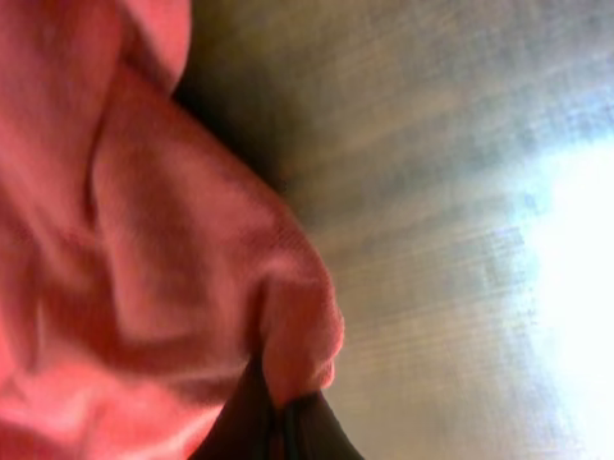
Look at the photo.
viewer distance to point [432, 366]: 99 mm.
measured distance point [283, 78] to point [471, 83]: 31 mm.
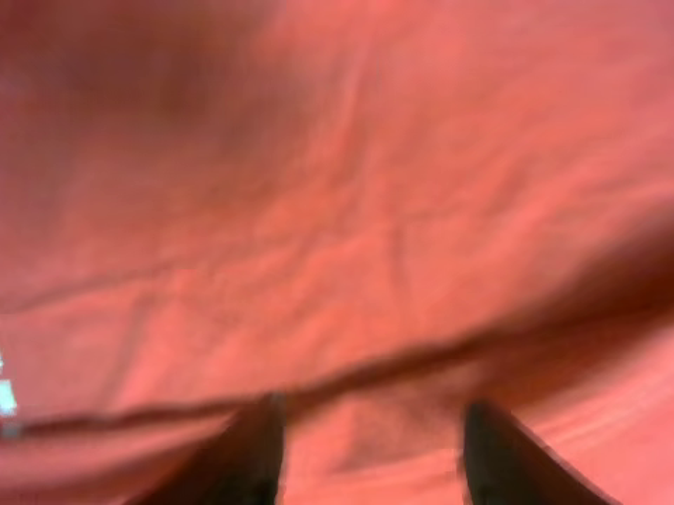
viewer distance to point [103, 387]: 220 mm.
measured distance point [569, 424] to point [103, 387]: 211 mm.
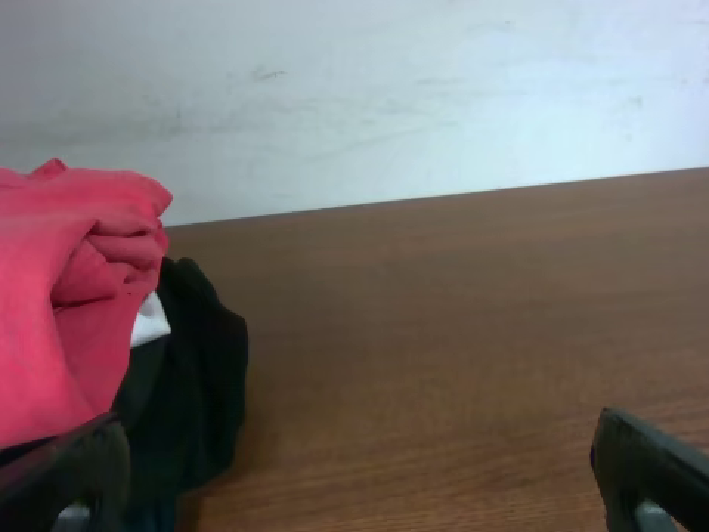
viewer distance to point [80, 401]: 180 mm.
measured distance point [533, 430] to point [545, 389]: 40 mm.
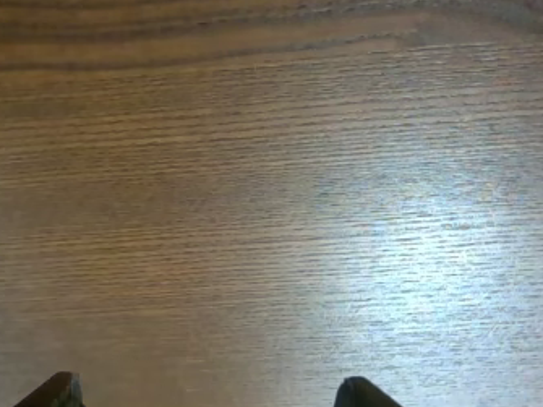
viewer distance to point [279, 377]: 248 mm.
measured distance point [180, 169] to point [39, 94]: 57 mm.
